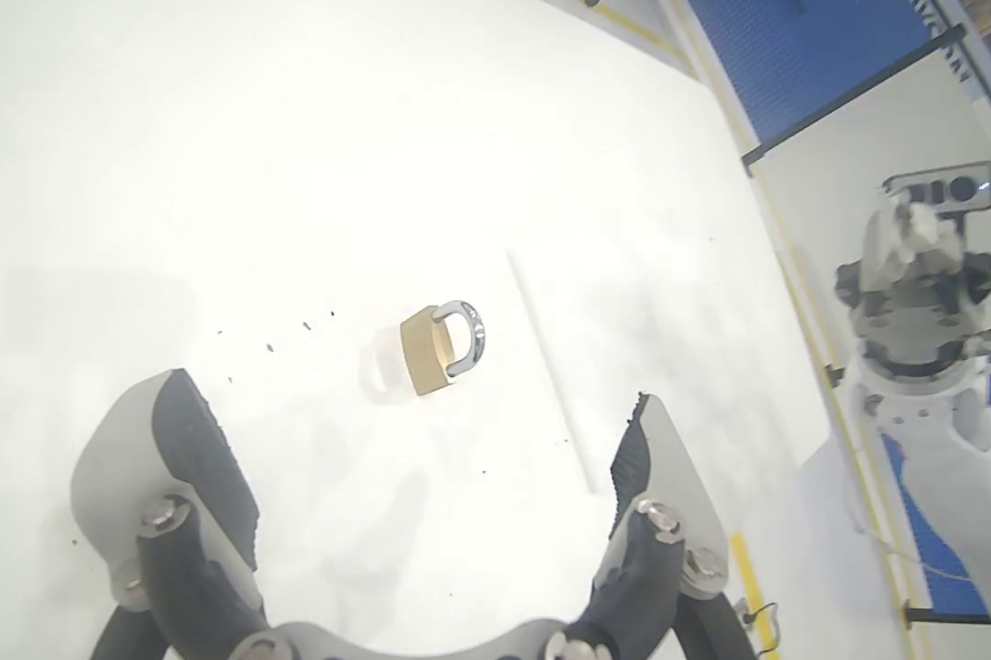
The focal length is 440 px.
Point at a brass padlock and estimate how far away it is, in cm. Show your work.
Pixel: (427, 346)
Edge pixels: (430, 306), (456, 376)
Size in pixels = sqrt((456 - 430)^2 + (376 - 306)^2) = 75 px
Actual size: about 4.0 cm
Depth = focal length * actual size / size in pixels = 440 * 4.0 / 75 = 23.5 cm
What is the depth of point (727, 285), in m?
0.539
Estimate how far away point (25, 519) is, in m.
0.156
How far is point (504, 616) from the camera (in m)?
0.262
